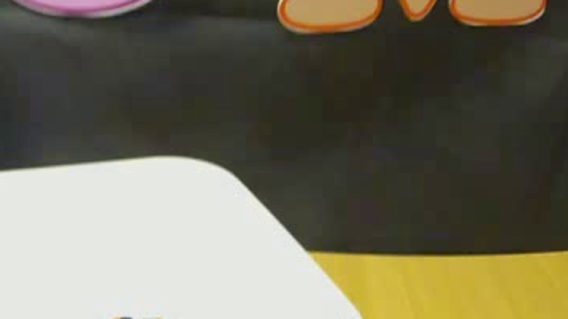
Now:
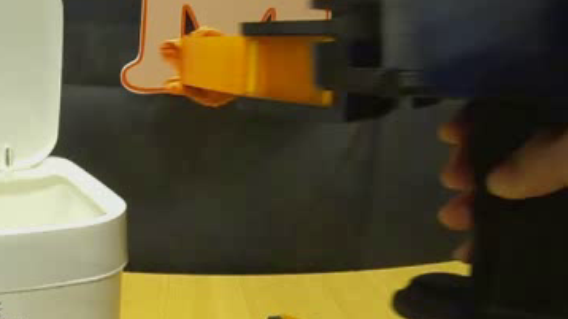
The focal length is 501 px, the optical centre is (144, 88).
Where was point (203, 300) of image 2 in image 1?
[358, 282]
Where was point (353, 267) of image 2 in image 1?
[518, 248]
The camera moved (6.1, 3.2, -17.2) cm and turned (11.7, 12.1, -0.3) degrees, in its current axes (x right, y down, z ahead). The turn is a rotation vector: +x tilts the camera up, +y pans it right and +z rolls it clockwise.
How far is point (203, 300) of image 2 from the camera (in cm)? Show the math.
In image 1: (358, 282)
Lens distortion: too large to triangulate
Estimated depth: about 64.1 cm
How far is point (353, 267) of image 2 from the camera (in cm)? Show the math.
In image 1: (518, 248)
Lens distortion: too large to triangulate
Estimated depth: about 72.8 cm
